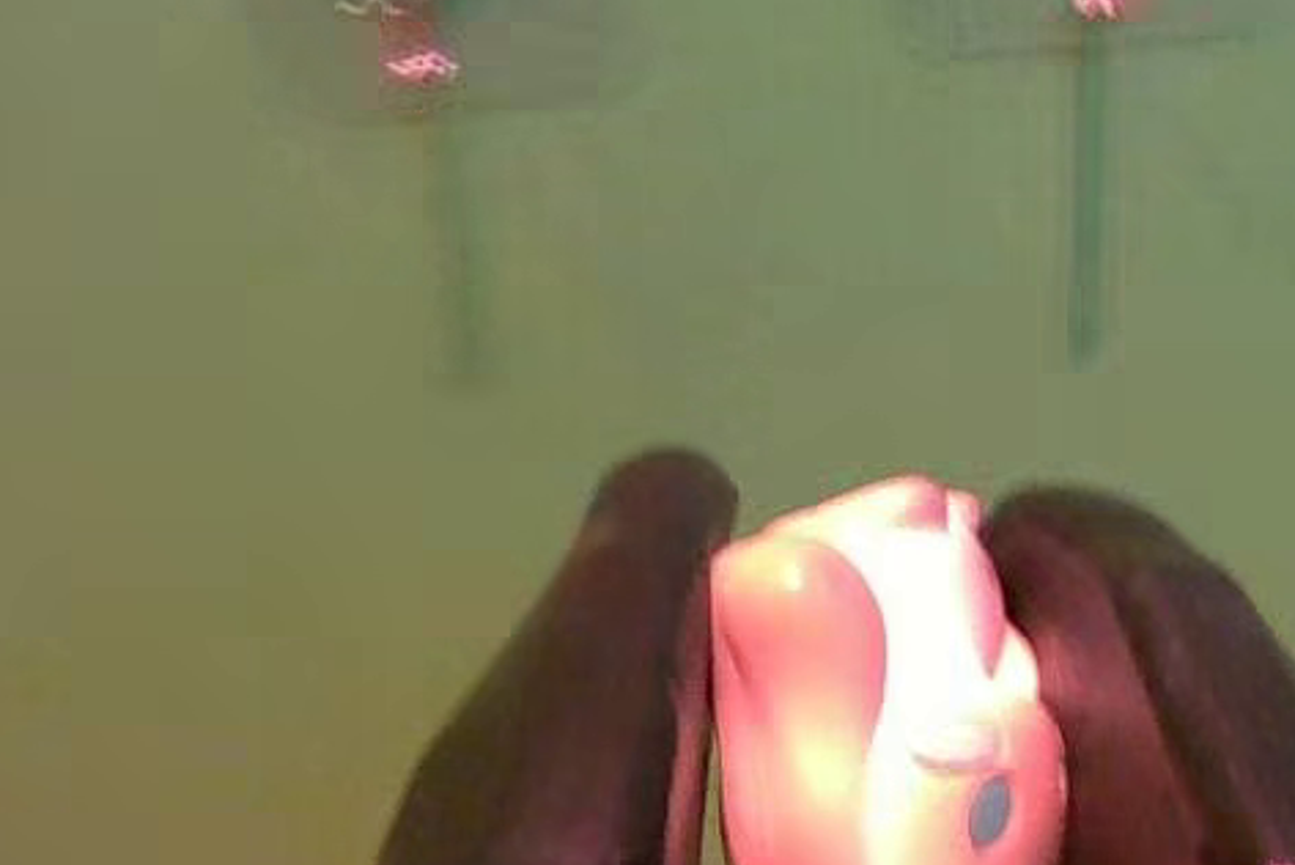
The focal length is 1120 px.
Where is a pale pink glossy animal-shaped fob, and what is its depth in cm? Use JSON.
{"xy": [893, 775], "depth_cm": 7.1}
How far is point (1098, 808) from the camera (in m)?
0.07
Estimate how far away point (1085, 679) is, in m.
0.07
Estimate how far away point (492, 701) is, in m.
0.07
